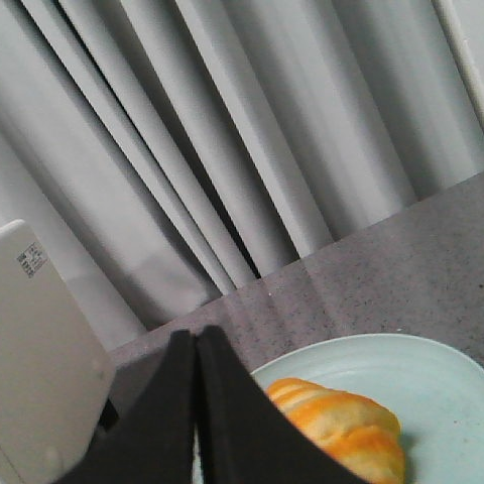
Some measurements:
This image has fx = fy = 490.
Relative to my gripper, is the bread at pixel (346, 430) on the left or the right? right
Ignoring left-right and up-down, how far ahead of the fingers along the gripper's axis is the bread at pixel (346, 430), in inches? 3.9 in
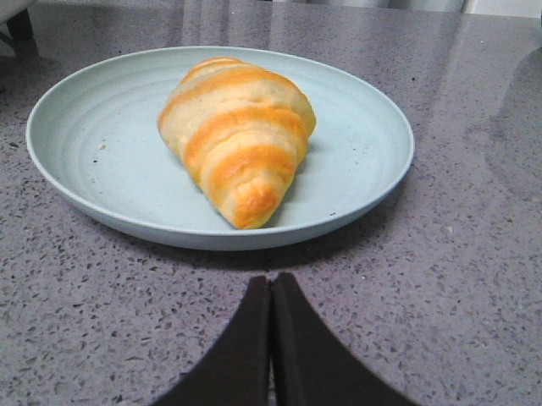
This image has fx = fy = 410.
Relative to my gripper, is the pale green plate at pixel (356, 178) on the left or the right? right
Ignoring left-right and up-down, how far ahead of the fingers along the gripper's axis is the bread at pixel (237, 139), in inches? 3.5 in
